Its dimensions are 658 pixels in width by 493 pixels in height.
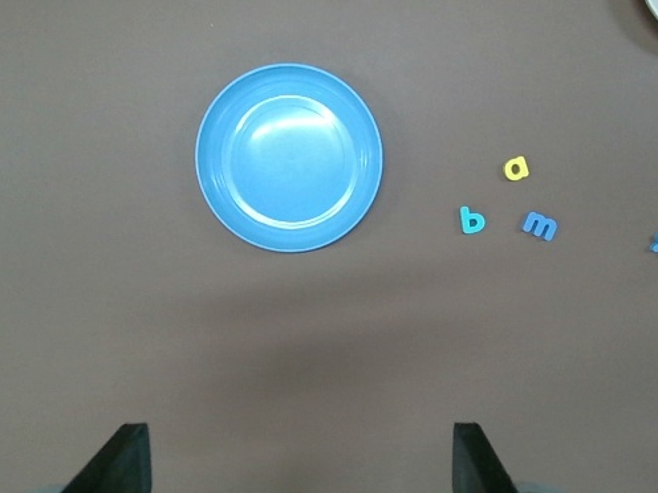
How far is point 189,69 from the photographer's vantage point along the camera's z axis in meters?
0.55

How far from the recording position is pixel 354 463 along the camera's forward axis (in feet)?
2.04

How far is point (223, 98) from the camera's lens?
0.54 meters

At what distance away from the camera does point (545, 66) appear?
1.825 ft

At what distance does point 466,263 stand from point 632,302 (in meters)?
0.20

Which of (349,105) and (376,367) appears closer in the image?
(349,105)

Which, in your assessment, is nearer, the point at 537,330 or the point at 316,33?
the point at 316,33

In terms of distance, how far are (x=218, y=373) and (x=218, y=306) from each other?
0.262ft

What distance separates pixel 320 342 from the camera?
23.61 inches

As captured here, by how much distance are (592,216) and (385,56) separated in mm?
297

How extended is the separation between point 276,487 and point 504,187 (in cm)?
44.7

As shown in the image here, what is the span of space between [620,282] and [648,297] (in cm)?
3.9

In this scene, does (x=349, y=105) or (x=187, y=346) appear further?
(x=187, y=346)

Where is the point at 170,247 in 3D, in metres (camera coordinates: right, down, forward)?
(-0.178, 0.001, 0.581)

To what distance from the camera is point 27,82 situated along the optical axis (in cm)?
55.2

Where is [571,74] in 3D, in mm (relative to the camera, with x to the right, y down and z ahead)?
(267, -190, 558)

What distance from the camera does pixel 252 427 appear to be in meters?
0.61

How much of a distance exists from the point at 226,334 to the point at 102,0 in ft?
1.27

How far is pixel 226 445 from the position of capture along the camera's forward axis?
0.62 meters

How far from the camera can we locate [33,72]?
0.55 metres

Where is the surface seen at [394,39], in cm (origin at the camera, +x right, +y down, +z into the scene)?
(7.1, -22.4, 55.0)
